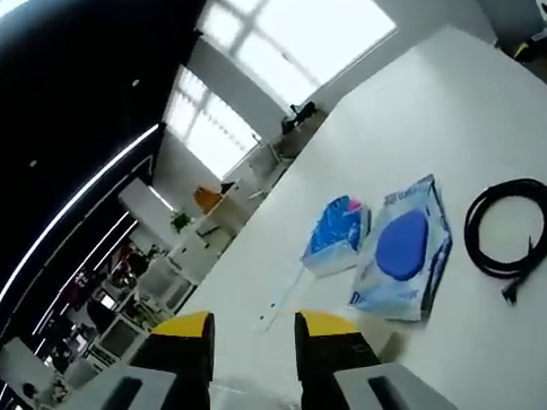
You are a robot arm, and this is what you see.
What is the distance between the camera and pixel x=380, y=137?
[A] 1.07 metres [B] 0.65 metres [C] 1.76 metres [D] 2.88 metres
[B] 0.65 metres
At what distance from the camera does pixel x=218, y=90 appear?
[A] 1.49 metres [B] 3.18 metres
[B] 3.18 metres
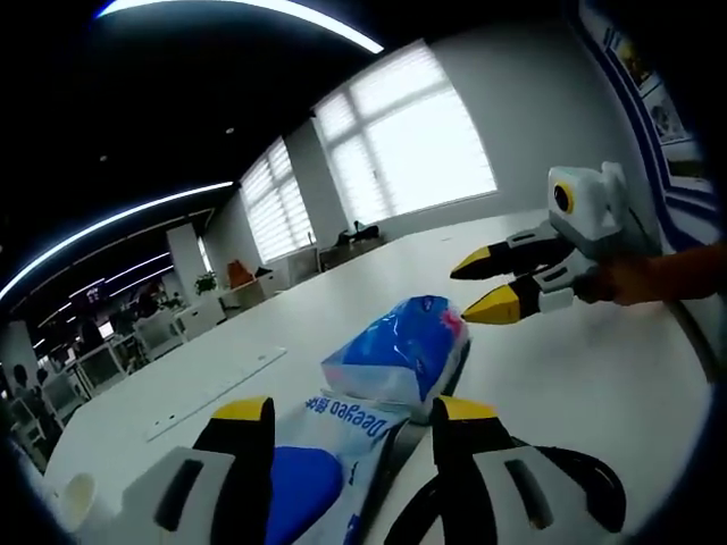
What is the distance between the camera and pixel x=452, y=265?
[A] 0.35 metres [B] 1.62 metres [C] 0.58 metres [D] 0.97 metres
[C] 0.58 metres
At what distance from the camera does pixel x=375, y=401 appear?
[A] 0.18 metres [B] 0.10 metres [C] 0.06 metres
[A] 0.18 metres
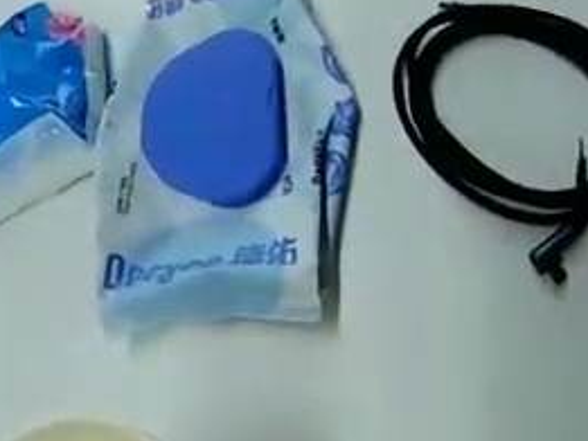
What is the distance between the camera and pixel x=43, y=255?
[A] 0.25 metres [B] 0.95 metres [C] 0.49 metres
[A] 0.25 metres
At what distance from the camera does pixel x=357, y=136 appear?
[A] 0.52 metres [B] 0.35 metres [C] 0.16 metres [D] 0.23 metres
[D] 0.23 metres
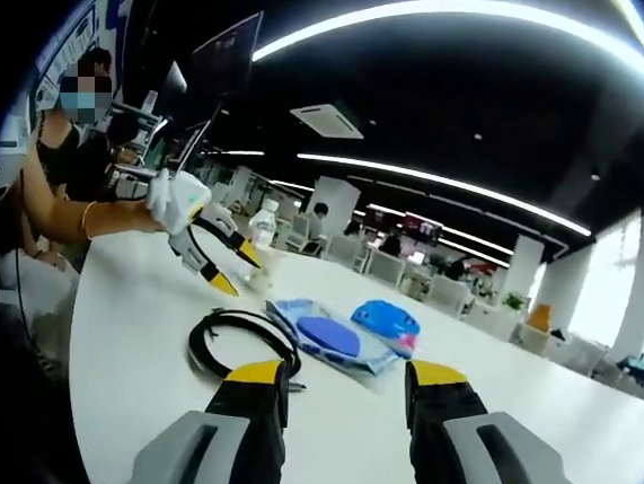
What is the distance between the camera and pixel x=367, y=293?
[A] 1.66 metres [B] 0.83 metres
[B] 0.83 metres
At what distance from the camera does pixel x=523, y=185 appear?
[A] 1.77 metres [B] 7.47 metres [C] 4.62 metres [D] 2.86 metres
[D] 2.86 metres
